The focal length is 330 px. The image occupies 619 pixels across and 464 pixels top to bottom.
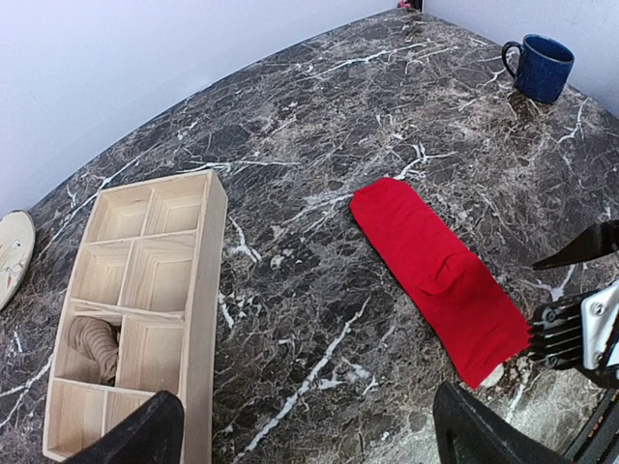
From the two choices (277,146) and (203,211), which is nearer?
(203,211)

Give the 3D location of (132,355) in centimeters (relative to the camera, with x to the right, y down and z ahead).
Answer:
(-16.0, 11.5, 27.2)

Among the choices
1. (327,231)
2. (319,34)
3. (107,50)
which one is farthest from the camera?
(319,34)

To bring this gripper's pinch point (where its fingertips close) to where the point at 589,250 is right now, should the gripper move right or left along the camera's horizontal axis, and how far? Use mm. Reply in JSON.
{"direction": "right", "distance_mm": 180}

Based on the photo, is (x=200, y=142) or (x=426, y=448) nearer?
(x=426, y=448)

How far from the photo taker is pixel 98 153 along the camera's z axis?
51.2 cm

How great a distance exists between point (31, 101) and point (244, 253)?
1.420 feet

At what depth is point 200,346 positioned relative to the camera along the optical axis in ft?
0.864

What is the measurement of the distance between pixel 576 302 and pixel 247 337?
261mm

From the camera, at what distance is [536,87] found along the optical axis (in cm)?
39.4

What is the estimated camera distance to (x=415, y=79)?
0.466 m

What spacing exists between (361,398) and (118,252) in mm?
286

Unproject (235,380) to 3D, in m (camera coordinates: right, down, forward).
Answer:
(-0.059, 0.131, 0.273)

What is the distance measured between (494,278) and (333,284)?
0.525 ft

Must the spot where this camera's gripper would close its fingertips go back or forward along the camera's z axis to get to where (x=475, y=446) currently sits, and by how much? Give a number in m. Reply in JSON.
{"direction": "back", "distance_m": 0.028}

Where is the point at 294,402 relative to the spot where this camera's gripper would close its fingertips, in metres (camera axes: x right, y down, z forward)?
(-0.008, 0.091, 0.166)

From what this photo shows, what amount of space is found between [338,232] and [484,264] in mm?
153

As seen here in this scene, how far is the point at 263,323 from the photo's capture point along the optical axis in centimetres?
29.9

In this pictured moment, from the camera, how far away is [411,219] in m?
0.324

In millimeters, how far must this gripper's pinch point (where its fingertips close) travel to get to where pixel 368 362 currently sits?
193

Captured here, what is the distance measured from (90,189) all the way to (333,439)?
1.560ft

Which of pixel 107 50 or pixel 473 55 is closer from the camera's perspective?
pixel 107 50

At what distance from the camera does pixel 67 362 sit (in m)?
0.258

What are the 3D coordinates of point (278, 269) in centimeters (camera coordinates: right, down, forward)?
(-2.3, 3.5, 32.7)

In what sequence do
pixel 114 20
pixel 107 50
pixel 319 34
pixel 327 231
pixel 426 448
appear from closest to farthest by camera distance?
pixel 426 448 < pixel 327 231 < pixel 114 20 < pixel 107 50 < pixel 319 34

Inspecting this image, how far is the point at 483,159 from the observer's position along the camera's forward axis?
362 millimetres

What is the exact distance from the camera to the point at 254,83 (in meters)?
0.517
